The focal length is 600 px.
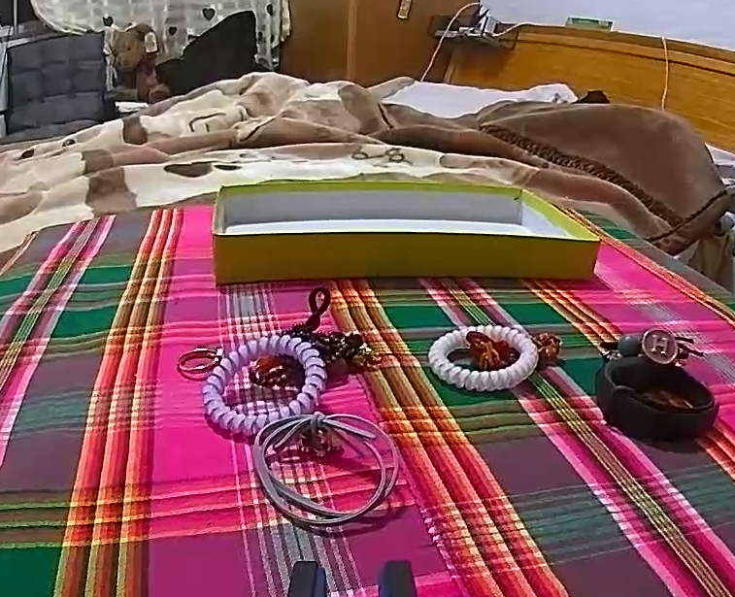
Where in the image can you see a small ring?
(199, 361)

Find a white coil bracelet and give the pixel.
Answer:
[483, 355]

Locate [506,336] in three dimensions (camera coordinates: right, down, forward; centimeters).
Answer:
(7.3, 1.9, 30.8)

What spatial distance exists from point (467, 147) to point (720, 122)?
68.2cm

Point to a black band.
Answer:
(653, 403)

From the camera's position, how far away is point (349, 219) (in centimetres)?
53.3

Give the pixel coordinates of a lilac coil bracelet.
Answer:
(265, 381)

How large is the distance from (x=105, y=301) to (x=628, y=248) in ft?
1.521

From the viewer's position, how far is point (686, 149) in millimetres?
957

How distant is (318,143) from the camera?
47.49 inches

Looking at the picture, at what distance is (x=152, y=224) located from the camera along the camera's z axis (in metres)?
0.518

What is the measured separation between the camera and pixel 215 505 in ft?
0.644

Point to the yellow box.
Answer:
[404, 229]

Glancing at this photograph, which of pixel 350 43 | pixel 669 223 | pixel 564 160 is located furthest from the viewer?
pixel 350 43

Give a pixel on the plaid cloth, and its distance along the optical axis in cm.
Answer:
(133,521), 18.5 cm

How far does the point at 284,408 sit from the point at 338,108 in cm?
136.1

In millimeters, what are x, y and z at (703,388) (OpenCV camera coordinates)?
(173, 39, 271)

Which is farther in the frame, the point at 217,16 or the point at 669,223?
the point at 217,16

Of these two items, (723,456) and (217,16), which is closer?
(723,456)

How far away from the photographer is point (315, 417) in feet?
0.746

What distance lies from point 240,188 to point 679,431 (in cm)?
40.2

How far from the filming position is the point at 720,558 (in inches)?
6.98

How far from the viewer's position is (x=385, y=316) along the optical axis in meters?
0.349
